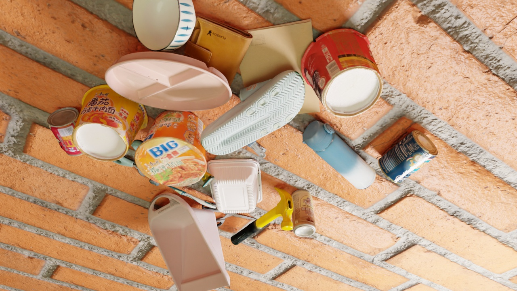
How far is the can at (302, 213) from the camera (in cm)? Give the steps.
Edge pixels: (301, 189), (305, 237)
Physical span parallel to the image plane ≈ 12.6 cm
Span in pixels = sqrt((305 - 301)^2 + (237 - 189)^2) = 48 px
Focal length ≈ 370 px
Depth = focal length * physical span / span in pixels = 370 * 12.6 / 48 = 97.1 cm
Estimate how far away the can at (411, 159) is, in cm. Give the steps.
Edge pixels: (384, 174), (429, 139)
Physical span parallel to the image plane ≈ 13.1 cm
Span in pixels = sqrt((429 - 384)^2 + (174 - 139)^2) = 57 px
Depth = focal length * physical span / span in pixels = 370 * 13.1 / 57 = 85.0 cm
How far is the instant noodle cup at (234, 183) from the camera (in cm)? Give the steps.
Edge pixels: (209, 184), (261, 184)
Physical span parallel to the image plane ≈ 13.4 cm
Span in pixels = 261 - 209 = 52 px
Depth = focal length * physical span / span in pixels = 370 * 13.4 / 52 = 95.3 cm
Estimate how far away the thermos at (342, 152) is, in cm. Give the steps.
Edge pixels: (307, 125), (373, 181)
Physical span parallel to the image plane ≈ 20.1 cm
Span in pixels = sqrt((373 - 307)^2 + (181 - 125)^2) = 87 px
Depth = focal length * physical span / span in pixels = 370 * 20.1 / 87 = 85.5 cm
